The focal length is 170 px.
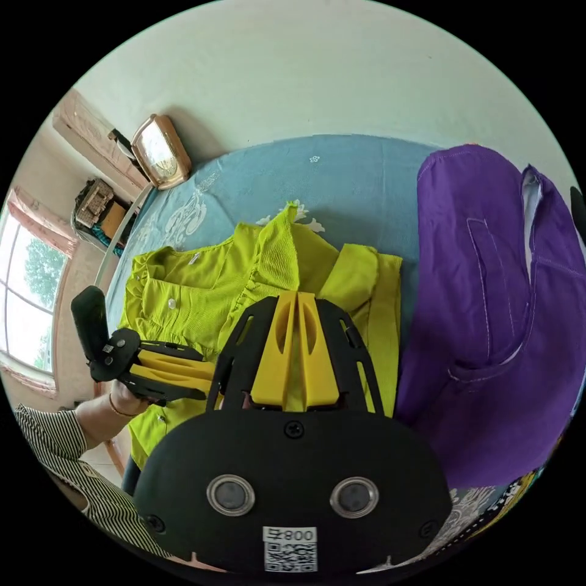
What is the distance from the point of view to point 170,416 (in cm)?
26.9

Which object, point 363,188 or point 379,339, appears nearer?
point 379,339

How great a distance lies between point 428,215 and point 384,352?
7.23 inches

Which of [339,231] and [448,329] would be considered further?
[339,231]

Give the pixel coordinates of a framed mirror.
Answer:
(160, 151)

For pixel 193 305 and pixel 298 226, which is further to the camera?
pixel 193 305

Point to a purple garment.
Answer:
(488, 305)

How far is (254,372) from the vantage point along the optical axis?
0.068 meters

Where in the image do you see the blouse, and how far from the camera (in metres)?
(201, 293), 0.312 metres

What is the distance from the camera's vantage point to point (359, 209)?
10.32 inches

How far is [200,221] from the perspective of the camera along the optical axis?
1.410 ft

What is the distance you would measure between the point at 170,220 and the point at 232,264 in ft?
1.677

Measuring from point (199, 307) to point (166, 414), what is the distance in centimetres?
27.2

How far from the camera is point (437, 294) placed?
0.144 m

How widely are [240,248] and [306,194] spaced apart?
17.1cm

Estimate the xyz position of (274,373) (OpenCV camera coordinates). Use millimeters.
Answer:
(-9, 31, 68)

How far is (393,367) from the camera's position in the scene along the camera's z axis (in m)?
0.160

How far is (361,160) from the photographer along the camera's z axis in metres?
0.292

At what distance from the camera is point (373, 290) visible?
0.645ft

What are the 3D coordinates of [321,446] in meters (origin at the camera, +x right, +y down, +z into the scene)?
(0.008, 0.044, 0.040)
